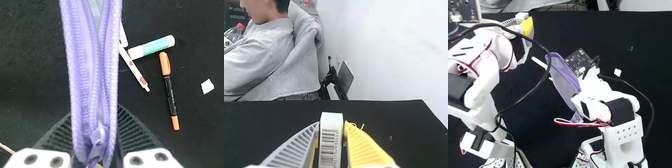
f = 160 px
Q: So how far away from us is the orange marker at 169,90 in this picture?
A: 279 millimetres
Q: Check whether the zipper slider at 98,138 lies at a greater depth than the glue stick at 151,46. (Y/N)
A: N
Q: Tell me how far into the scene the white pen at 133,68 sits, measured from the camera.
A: 272 millimetres
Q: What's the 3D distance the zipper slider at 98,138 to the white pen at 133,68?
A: 192 millimetres
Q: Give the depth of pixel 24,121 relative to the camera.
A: 259 millimetres
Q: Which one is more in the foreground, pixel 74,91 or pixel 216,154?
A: pixel 74,91
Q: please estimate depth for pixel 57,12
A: 265 millimetres
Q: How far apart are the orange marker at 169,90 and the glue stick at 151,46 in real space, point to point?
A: 82 millimetres
